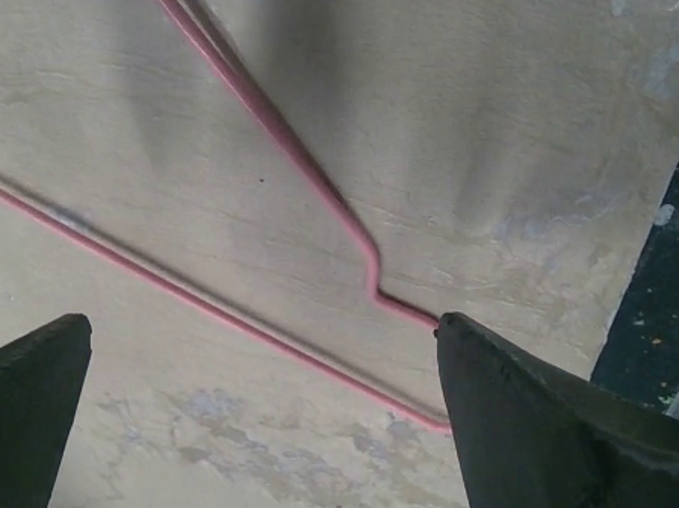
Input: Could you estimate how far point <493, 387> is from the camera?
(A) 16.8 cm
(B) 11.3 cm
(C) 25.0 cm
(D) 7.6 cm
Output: (B)
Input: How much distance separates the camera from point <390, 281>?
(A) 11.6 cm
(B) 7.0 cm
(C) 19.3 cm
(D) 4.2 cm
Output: (C)
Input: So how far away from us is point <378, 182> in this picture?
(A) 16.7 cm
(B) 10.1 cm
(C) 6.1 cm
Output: (A)
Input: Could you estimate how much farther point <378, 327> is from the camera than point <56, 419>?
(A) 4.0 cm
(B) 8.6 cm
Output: (B)
